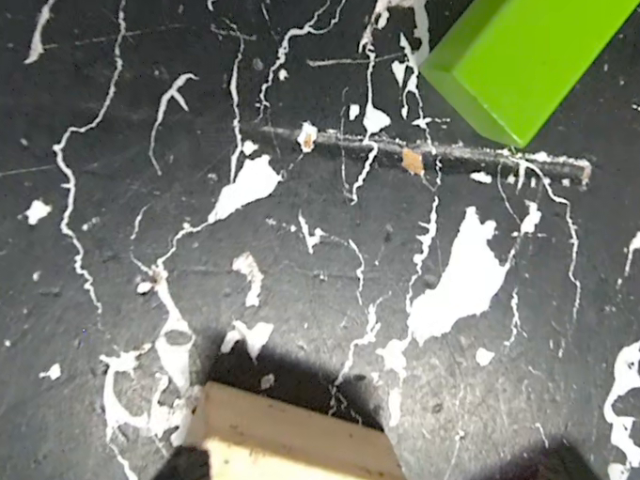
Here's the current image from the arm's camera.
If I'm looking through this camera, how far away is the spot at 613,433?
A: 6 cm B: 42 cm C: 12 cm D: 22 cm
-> D
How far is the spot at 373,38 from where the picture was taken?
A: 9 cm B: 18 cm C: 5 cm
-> B
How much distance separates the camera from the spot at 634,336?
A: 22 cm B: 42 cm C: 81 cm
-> A
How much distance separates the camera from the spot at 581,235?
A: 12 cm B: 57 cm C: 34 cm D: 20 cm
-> D
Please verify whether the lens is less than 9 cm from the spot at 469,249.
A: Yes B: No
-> B
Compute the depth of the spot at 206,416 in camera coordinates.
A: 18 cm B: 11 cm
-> A
